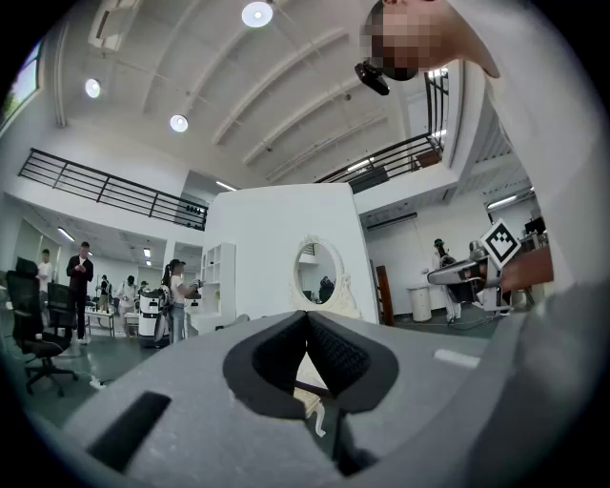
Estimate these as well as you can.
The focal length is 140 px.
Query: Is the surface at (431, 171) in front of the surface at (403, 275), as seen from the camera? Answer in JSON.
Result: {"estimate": true}
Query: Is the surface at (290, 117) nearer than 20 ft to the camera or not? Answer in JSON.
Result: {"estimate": true}
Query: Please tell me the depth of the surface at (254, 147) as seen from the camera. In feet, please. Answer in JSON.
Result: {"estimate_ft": 16.7}
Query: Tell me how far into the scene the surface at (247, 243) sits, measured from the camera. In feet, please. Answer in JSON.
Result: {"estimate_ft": 6.8}
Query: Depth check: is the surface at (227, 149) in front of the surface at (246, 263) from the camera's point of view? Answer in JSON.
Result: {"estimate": false}
